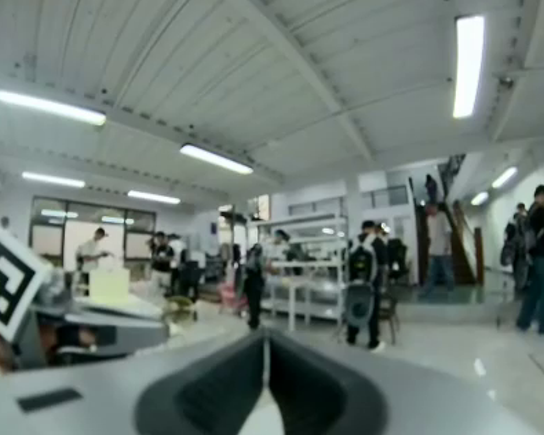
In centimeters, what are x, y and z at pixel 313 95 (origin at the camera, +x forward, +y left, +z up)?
(210.0, -45.7, 135.1)

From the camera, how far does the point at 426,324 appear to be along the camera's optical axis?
2406 millimetres

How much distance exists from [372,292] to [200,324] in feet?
8.908

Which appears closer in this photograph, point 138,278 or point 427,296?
point 427,296

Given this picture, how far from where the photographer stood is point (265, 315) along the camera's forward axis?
137.01 inches

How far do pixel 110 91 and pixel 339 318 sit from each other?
415.6 cm

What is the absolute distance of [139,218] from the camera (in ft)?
15.360

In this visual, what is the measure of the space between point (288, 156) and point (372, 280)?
2.467m

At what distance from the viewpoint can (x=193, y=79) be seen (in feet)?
5.846

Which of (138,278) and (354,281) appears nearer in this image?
(354,281)

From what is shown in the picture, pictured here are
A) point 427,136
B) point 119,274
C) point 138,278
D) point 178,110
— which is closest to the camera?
point 119,274

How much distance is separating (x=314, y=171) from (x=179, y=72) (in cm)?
297.8

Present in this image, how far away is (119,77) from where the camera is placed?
61.54 inches

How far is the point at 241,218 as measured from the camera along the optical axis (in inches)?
207.92

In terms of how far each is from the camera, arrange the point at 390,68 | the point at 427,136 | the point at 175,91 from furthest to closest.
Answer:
the point at 427,136 → the point at 175,91 → the point at 390,68

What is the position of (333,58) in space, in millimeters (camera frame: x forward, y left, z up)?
(1590, -560, 1444)

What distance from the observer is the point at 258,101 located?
2.187 m

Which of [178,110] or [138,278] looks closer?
[178,110]

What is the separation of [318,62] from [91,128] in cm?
298.2

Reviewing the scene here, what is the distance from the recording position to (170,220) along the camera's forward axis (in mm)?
4765

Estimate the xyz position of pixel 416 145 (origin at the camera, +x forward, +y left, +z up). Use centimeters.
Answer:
(289.9, -234.0, 119.8)

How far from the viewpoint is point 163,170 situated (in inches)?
150.73

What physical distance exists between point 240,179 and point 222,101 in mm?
2423
